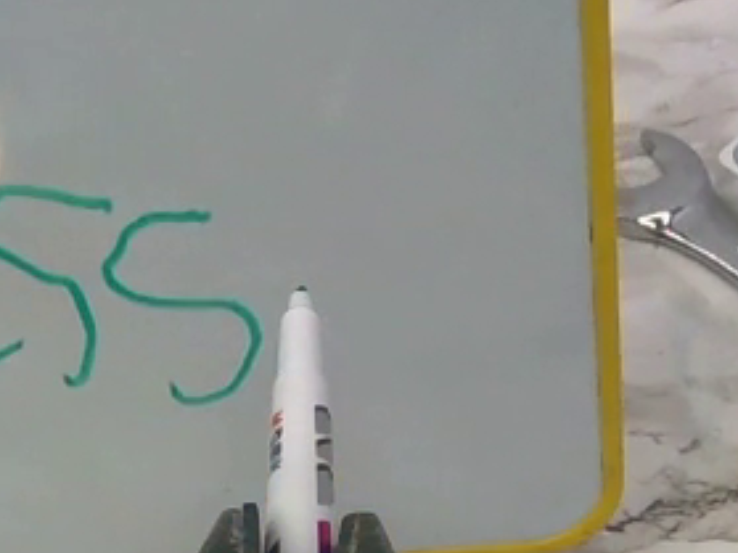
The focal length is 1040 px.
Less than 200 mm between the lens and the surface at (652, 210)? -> Nope.
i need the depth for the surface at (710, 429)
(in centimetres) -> Roughly 32.3 cm from the viewpoint.
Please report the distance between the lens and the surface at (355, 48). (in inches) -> 8.5 in from the camera.
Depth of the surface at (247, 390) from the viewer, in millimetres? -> The surface at (247, 390) sits about 263 mm away.
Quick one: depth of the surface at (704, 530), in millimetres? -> It's roughly 304 mm from the lens.
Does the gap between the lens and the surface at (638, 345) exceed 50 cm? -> Nope.
